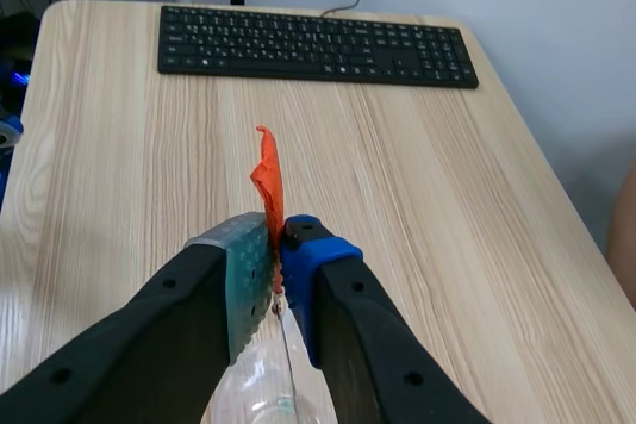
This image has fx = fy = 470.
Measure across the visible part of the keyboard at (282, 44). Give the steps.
True span: about 41.0 cm
Endpoints: (160, 39), (468, 54)
Apparent span = sqrt((468 - 160)^2 + (54 - 39)^2) = 308 px
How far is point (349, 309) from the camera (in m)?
0.083
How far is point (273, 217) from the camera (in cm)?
12.5
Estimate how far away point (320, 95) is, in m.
0.571
